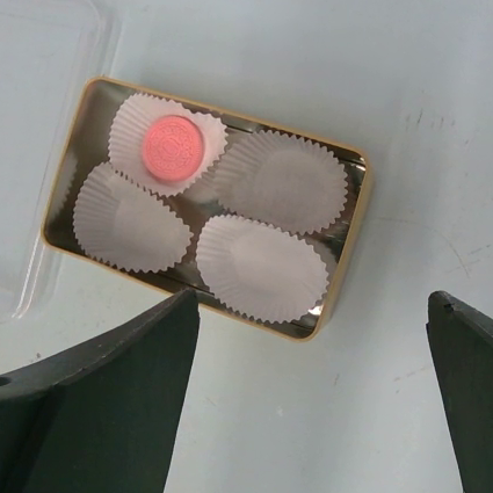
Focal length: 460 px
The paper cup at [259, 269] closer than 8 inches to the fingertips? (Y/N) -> Y
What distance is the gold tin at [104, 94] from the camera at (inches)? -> The camera is 11.5 inches from the gold tin at [104, 94].
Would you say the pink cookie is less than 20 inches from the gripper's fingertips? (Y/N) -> Y
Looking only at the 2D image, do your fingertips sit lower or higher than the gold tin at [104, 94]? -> In the 2D image, the fingertips appear lower than the gold tin at [104, 94].
